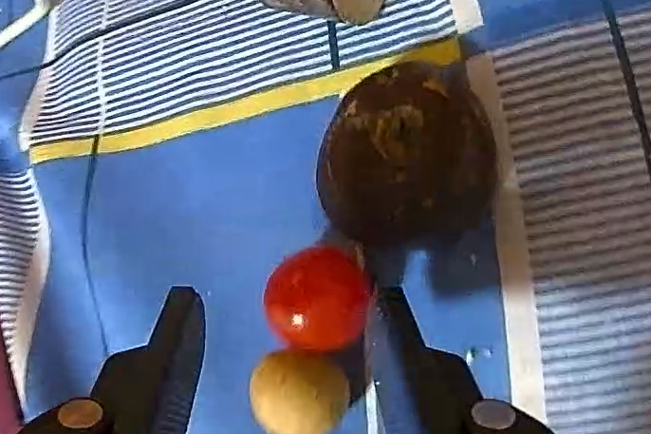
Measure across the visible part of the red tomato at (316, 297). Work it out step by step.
True span ≈ 2.5 cm
Opposite edges: (304, 348), (329, 247)
Span in the image = sqrt((329 - 304)^2 + (348 - 247)^2) = 104 px
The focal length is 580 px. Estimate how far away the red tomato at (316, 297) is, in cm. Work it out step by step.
Distance = focal length * true span / span in the image = 580 * 2.5 / 104 = 13.9 cm
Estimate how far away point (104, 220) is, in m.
0.196
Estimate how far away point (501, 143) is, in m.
0.136
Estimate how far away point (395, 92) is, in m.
0.132
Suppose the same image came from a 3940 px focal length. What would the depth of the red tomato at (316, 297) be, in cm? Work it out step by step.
Distance = focal length * true span / span in the image = 3940 * 2.5 / 104 = 94.7 cm
